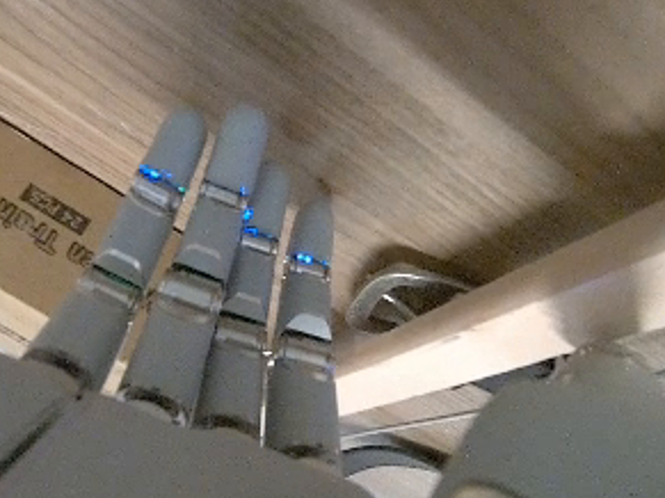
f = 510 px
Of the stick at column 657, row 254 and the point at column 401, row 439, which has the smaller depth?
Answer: The stick at column 657, row 254, by the look of it.
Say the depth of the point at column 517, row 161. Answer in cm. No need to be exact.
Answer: Roughly 15 cm.
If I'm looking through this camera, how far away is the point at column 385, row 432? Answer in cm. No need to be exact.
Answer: 33 cm or so.
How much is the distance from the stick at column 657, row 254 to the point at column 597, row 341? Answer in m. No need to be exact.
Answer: About 0.03 m apart.
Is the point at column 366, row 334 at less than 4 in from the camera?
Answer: No
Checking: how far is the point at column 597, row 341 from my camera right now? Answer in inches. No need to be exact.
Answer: Roughly 6 in.
